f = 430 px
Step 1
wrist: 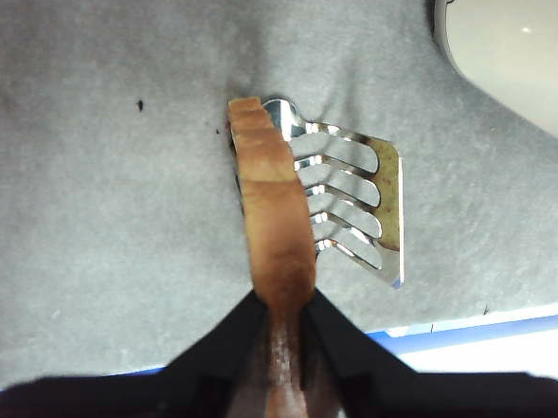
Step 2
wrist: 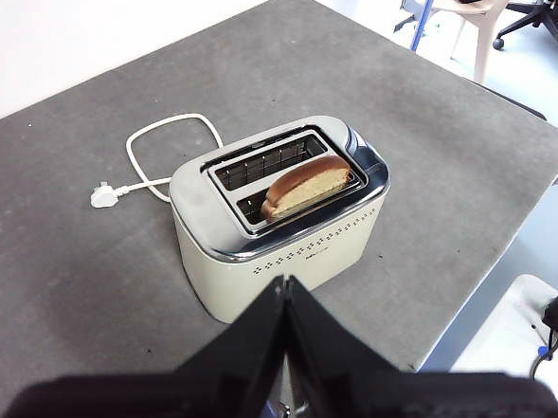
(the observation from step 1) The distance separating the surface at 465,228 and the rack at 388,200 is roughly 5.7in.
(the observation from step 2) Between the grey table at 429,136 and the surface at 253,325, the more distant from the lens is the grey table at 429,136.
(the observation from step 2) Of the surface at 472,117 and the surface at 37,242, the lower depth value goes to the surface at 37,242.
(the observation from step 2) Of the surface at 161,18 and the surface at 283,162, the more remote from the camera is the surface at 161,18.
